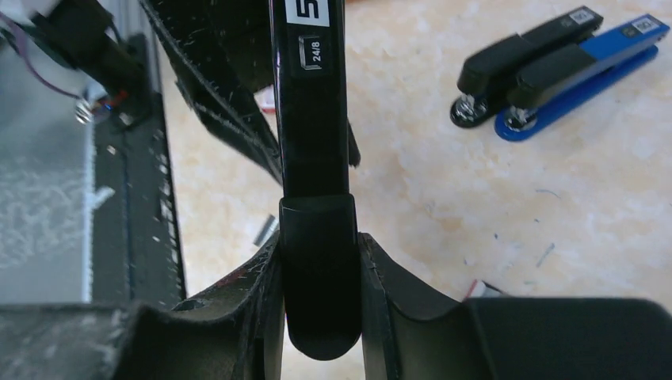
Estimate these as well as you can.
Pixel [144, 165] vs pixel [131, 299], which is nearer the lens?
pixel [131, 299]
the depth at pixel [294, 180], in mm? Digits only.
120
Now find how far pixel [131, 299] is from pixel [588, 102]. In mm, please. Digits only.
504
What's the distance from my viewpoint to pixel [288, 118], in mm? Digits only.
116
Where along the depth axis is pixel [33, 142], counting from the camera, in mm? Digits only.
548
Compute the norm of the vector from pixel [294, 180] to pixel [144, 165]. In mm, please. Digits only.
414
